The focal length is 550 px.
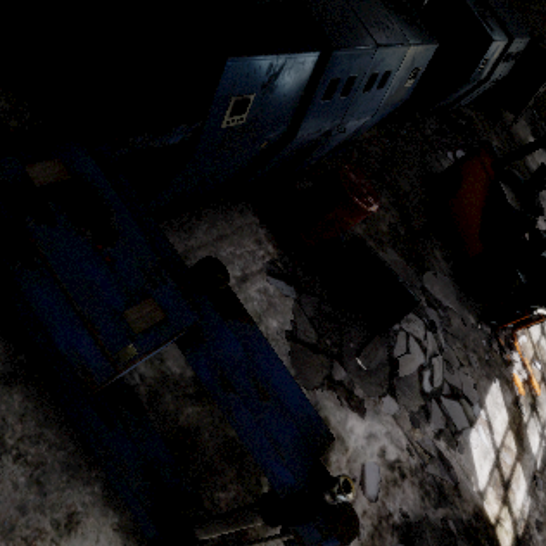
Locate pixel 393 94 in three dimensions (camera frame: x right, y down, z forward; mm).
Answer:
(1557, -2374, 7594)

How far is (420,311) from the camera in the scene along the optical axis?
761 cm

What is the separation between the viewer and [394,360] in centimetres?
658

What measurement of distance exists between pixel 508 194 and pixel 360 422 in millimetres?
5236

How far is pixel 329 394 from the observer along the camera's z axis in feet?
18.7

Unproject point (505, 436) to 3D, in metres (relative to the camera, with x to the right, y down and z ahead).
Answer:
(3.11, 2.23, 7.85)

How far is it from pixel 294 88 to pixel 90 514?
3.81 meters

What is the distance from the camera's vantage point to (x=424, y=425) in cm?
663

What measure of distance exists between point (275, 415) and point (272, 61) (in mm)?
2852

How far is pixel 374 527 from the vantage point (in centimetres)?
527

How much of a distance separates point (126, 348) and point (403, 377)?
16.5 feet

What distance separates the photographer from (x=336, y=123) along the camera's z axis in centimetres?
615

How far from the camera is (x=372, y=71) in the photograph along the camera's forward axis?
612cm

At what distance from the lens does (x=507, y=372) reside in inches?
347

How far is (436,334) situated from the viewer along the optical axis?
290 inches

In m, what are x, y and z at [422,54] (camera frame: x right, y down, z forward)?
(1.93, -2.88, 7.58)
